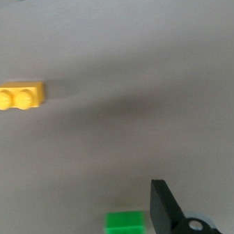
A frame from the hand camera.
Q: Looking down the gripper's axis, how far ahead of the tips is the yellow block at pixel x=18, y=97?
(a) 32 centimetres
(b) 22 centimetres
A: b
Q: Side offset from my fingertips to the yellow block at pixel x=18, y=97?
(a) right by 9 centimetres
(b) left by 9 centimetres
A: b
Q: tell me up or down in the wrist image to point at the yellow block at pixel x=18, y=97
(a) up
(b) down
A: a
